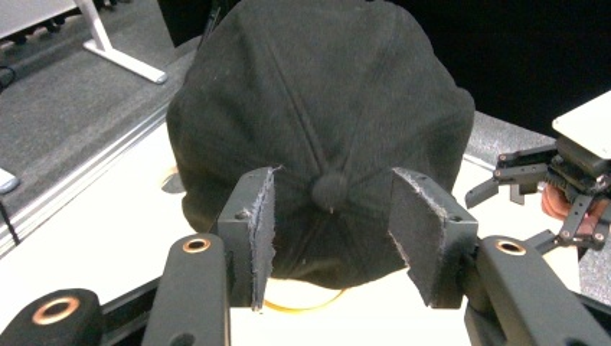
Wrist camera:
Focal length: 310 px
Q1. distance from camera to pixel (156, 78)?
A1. Around 59.1 in.

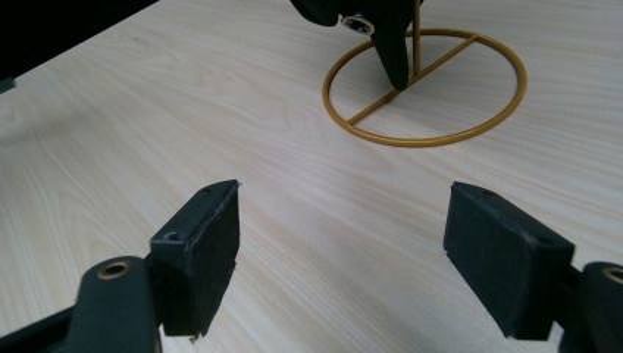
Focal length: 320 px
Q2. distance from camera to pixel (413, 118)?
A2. Around 9.5 in.

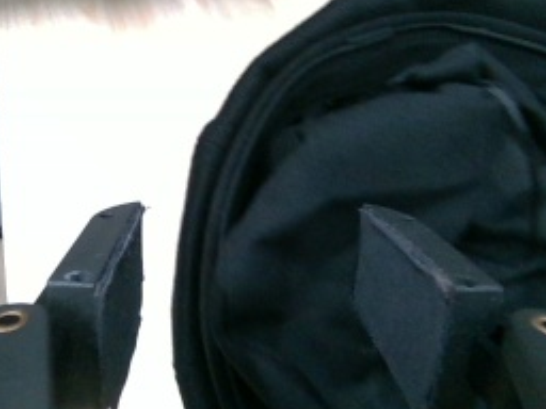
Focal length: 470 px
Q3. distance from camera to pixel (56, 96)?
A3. Around 10.1 in.

